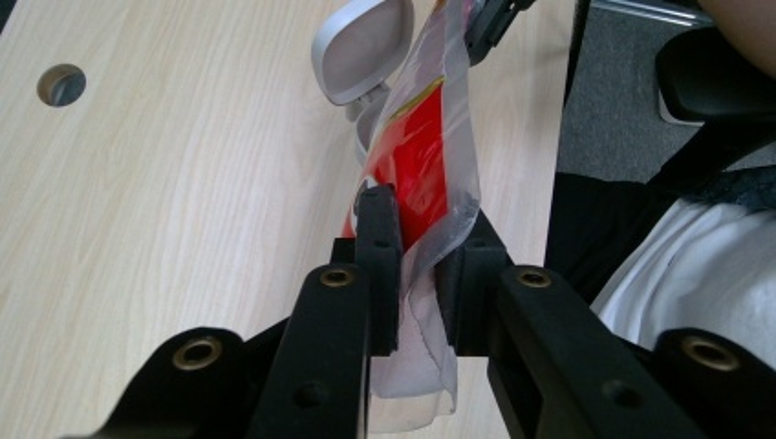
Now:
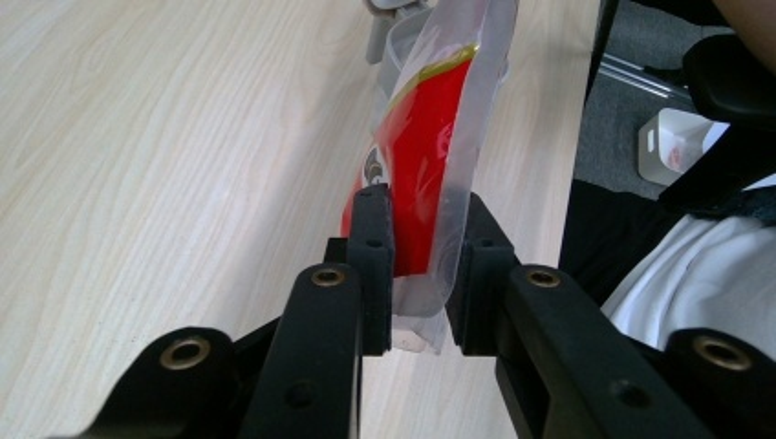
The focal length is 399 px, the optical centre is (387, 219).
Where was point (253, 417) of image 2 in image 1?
on the gripper
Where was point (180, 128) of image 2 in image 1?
[198, 206]
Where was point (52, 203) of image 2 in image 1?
[112, 288]
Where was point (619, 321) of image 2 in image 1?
[606, 319]
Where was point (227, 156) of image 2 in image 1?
[241, 224]
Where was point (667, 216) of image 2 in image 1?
[656, 207]
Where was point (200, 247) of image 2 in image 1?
[232, 308]
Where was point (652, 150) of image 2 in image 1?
hidden
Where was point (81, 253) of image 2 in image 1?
[142, 325]
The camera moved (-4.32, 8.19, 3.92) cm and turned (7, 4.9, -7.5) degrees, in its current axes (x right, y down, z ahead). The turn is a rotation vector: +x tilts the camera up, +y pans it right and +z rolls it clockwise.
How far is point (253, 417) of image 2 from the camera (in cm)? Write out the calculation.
Same point in image 1: it moves with the camera, so can't triangulate
Estimated depth: about 4.8 cm
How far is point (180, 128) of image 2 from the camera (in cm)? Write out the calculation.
Same point in image 1: (198, 206)
Lens distortion: small
Without the rotation = (198, 206) rotated by (-7, -4.9, 7.5) degrees = (155, 227)
Shift in y = 227 - 128 = 99 px
Pixels from centre = 227 - 219 = 8 px
Depth = (focal length * move down - pixels from centre * move ahead) / shift = (399 * 8.19 - 8 * 3.92) / 99 = (3267.81 - 31.36) / 99 = 3236.45 / 99 = 32.7 cm
